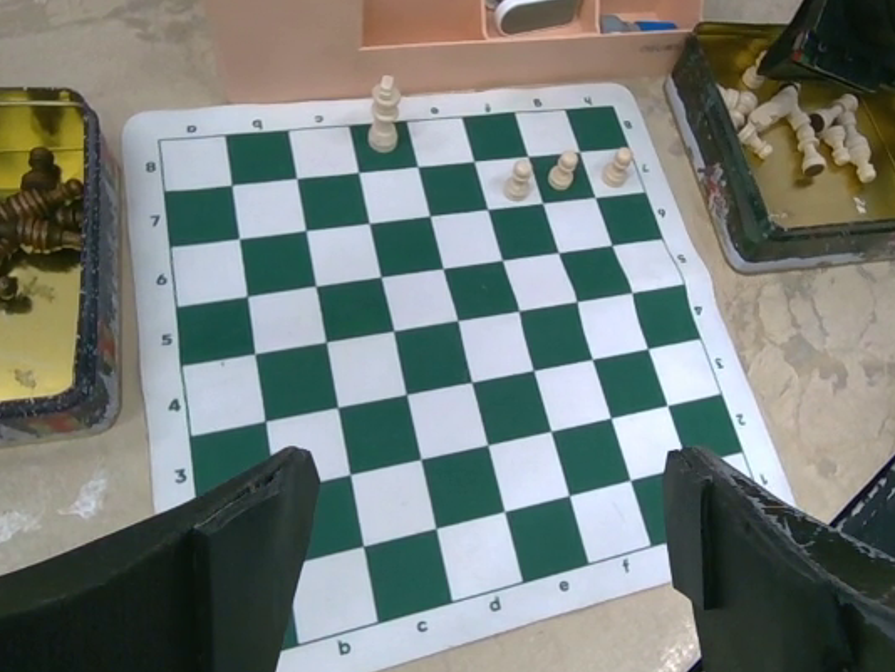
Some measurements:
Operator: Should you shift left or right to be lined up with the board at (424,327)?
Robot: left
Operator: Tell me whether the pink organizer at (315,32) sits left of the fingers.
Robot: yes
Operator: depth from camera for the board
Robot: approx. 16.1 inches
